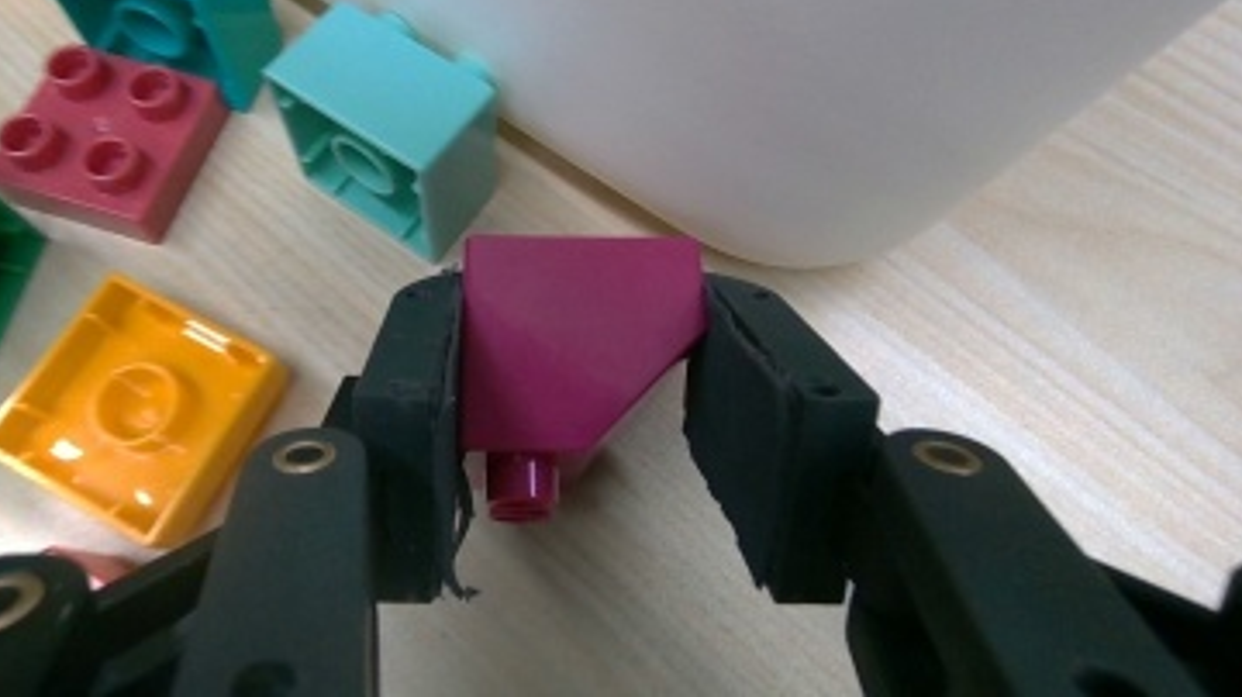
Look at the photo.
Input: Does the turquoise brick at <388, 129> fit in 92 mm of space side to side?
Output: Yes.
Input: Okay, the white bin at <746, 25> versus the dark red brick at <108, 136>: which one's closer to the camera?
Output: The white bin.
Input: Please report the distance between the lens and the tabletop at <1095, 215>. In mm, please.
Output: Around 147 mm.
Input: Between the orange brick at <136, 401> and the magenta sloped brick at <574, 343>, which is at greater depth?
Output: The orange brick.
